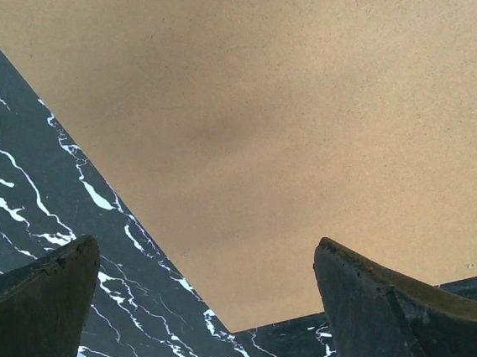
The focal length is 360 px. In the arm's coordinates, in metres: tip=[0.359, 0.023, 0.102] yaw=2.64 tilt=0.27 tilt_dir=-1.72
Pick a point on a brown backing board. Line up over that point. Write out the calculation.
Brown backing board: pixel (285, 119)
Spot straight below the gripper: (219, 151)
Error right in the picture ≈ 0.035 m
Error up in the picture ≈ 0.021 m
Picture right, in the arm's axes = (cos(yaw), sin(yaw)) = (cos(2.64), sin(2.64)) = (-0.877, 0.481)
Picture up, in the arm's axes = (-sin(yaw), cos(yaw)) = (-0.481, -0.877)
Move = error right * picture right + error up * picture up = 0.035 * (-0.877, 0.481) + 0.021 * (-0.481, -0.877) = (-0.041, -0.002) m
Goal = tip + move = (0.359, 0.023) + (-0.041, -0.002) = (0.318, 0.021) m
Distance to move = sqrt((-0.041)^2 + (-0.002)^2) = 0.041 m
Lined up before the move (within 0.02 m)? 0.041 >= 0.02, so no
